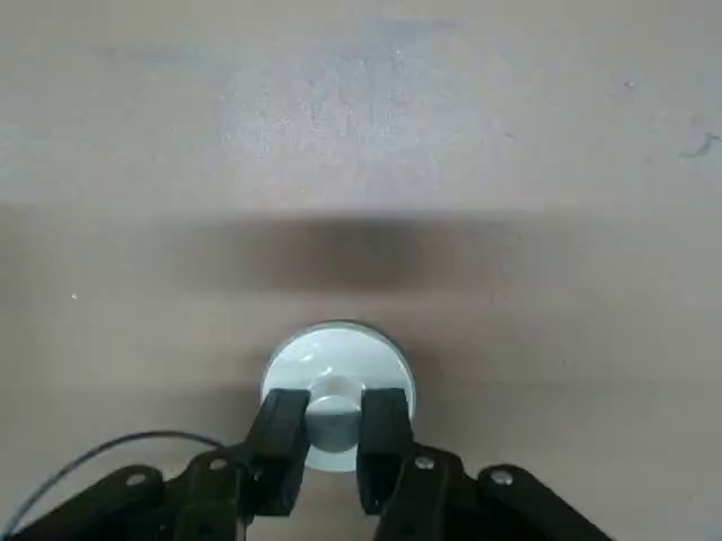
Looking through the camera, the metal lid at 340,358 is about 153 mm away.
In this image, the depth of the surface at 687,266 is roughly 171 mm.
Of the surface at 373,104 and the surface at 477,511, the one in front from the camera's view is the surface at 477,511.
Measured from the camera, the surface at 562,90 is 160 mm away.
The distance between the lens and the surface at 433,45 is 158 mm.
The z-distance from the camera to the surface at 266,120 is 163 mm.
